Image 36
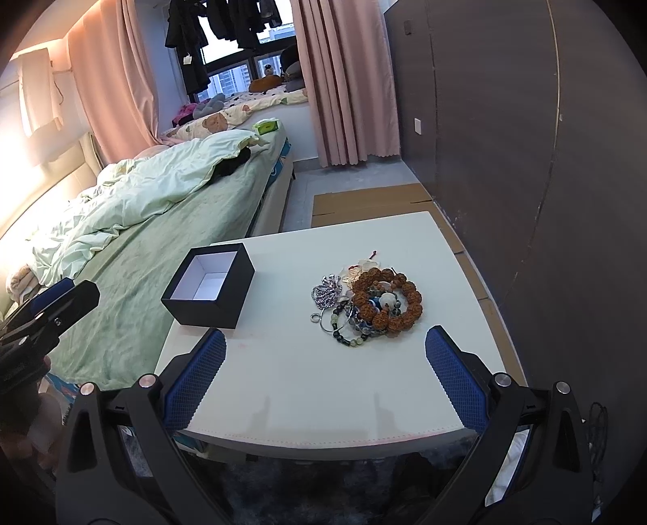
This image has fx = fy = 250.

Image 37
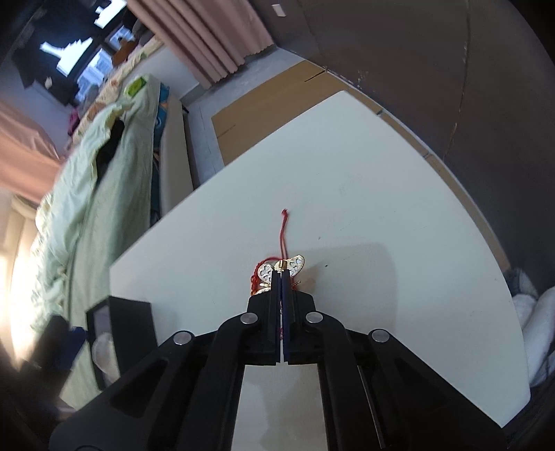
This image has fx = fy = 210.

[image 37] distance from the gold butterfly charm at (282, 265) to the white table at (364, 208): 7.2 cm
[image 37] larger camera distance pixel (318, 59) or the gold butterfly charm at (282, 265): Pixel (318, 59)
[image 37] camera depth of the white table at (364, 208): 14.8 cm
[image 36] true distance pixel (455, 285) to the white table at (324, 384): 20.8 cm
